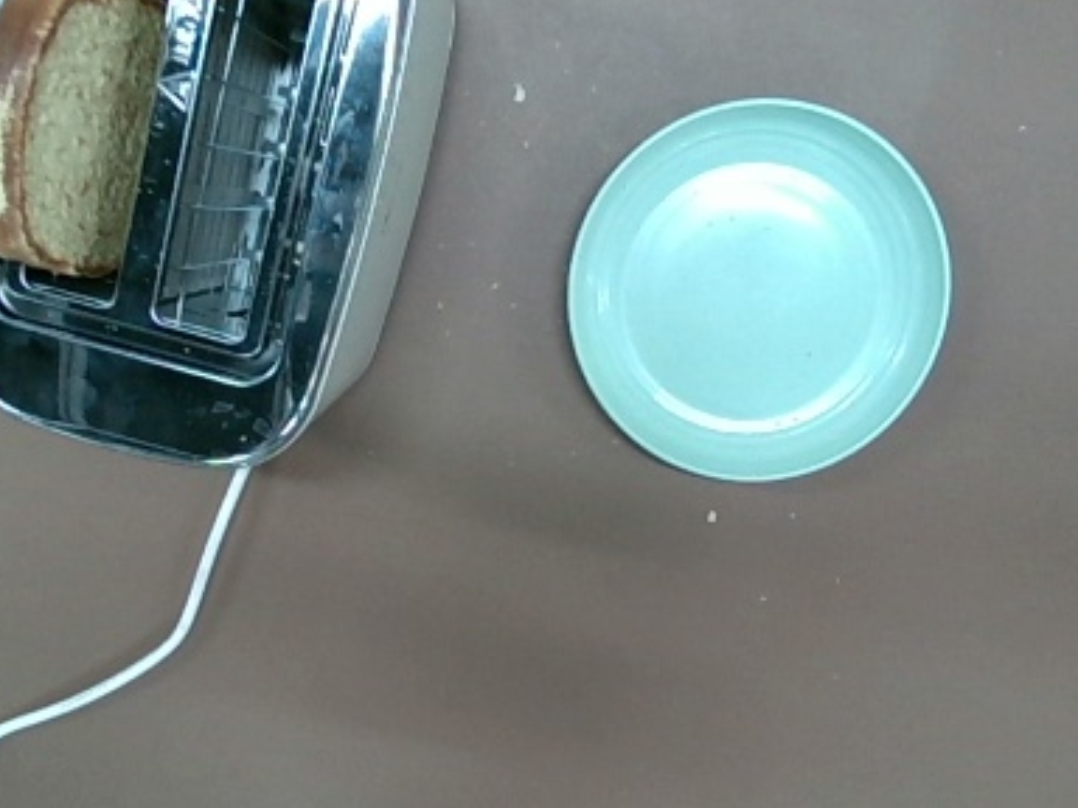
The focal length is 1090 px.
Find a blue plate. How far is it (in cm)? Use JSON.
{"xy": [762, 265], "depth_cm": 57.8}
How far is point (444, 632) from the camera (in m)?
0.638
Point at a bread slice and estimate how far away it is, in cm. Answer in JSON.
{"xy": [63, 102], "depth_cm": 37.2}
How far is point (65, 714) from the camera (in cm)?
65.7
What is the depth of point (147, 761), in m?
0.663
